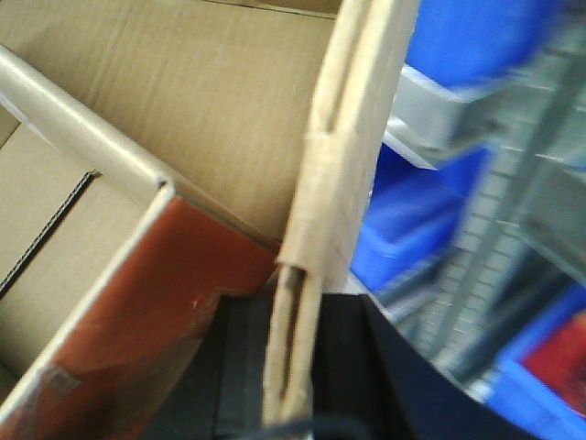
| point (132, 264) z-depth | 12 cm |
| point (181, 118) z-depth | 30 cm |
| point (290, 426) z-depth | 7 cm |
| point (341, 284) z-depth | 15 cm |
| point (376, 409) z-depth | 8 cm |
